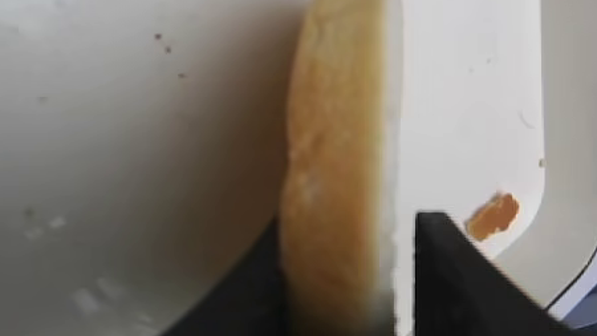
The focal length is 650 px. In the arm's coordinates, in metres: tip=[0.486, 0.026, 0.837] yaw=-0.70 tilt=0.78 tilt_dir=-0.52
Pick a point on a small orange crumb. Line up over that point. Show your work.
Small orange crumb: at (498, 213)
Spot straight below the gripper: (220, 190)
Gap right in the picture ≈ 0.112 m
Gap up in the picture ≈ -0.038 m
Picture right, in the arm's axes = (cos(yaw), sin(yaw)) = (cos(-0.70), sin(-0.70)) = (0.765, -0.644)
Picture up, in the arm's axes = (-sin(yaw), cos(yaw)) = (0.644, 0.765)
Move = gap right × picture right + gap up × picture up = 0.112 × (0.765, -0.644) + (-0.038) × (0.644, 0.765) = (0.061, -0.101) m
New position = tip + move = (0.486, 0.026) + (0.061, -0.101) = (0.547, -0.075) m
Distance to move = √(0.061² + (-0.101)²) = 0.118 m
Already lined up (within 0.02 m)? 0.118 ≥ 0.02, so no
